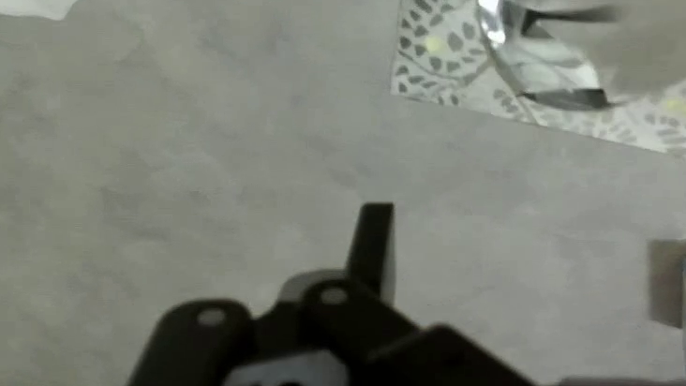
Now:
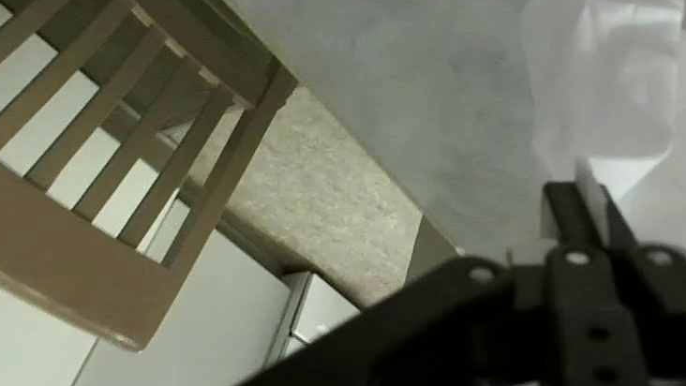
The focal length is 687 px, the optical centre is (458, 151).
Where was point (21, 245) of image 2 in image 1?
out of view
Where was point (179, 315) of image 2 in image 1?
out of view
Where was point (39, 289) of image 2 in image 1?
out of view
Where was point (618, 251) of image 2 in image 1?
on the gripper
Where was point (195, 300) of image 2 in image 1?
out of view
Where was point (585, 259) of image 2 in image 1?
on the gripper
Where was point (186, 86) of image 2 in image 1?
out of view
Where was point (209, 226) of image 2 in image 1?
out of view
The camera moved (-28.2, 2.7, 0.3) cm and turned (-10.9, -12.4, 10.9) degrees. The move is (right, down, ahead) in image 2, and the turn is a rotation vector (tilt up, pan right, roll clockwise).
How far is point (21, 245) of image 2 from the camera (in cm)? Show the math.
In image 1: out of view, so can't triangulate
Depth ≈ 74.2 cm
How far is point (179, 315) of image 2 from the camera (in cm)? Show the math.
In image 1: out of view, so can't triangulate
Depth ≈ 209.9 cm
